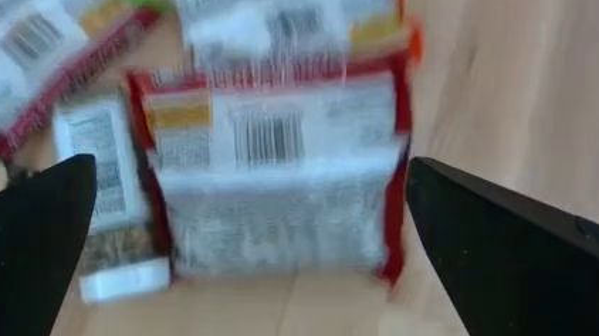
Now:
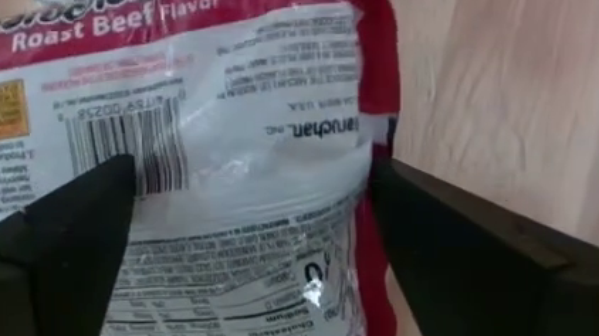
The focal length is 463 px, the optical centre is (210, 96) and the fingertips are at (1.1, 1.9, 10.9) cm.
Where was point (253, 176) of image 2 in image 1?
[338, 156]
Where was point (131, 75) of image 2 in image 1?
[274, 103]
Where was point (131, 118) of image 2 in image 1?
[272, 123]
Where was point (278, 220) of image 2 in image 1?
[351, 179]
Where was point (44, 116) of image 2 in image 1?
[221, 121]
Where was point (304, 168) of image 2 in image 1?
[365, 154]
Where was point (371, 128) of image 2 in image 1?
[400, 141]
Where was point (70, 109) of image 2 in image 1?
[237, 118]
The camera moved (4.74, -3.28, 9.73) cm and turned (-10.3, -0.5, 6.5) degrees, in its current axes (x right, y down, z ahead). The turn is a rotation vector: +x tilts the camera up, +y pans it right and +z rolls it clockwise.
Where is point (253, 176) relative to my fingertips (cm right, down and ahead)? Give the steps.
Same point in image 1: (338, 156)
Lens distortion: small
With the camera's turn undone = (338, 156) rotated by (10.3, 0.5, -6.5) degrees = (343, 58)
Shift in y = 58 - 176 = -118 px
Pixels from centre = 58 - 96 = -38 px
Depth = (focal length * move down - pixels from centre * move ahead) / shift = (463 * (-3.28) - (-38) * 9.73) / (-118) = (-1518.64 - (-369.74)) / (-118) = -1148.9 / (-118) = 9.7 cm
Right of the camera = (x - centre x) * depth / focal length = (253 - 210) * 9.7 / 463 = 0.9 cm
Down from the camera = (y - centre y) * depth / focal length = (176 - 96) * 9.7 / 463 = 1.7 cm
Offset = (right, down, depth) - fingertips = (0.9, 1.7, 9.7) - (1.1, 1.9, 10.9) = (-0.2, -0.2, -1.2) cm
Between the fingers? yes
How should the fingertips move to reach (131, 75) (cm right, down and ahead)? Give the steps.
Same point in image 1: (274, 103)
Lens distortion: small
With the camera's turn undone = (274, 103) rotated by (10.3, 0.5, -6.5) degrees = (275, 11)
Shift in x = 275 - 131 = 144 px
Pixels from centre = 275 - 210 = 65 px
Depth = (focal length * move right - pixels from centre * move ahead) / shift = (463 * 4.74 - 65 * 9.73) / 144 = (2194.62 - 632.45) / 144 = 1562.17 / 144 = 10.8 cm
Right of the camera = (x - centre x) * depth / focal length = (131 - 210) * 10.8 / 463 = -1.8 cm
Down from the camera = (y - centre y) * depth / focal length = (75 - 96) * 10.8 / 463 = -0.5 cm
Offset = (right, down, depth) - fingertips = (-1.8, -0.5, 10.8) - (1.1, 1.9, 10.9) = (-2.9, -2.4, -0.1) cm
Between the fingers? no
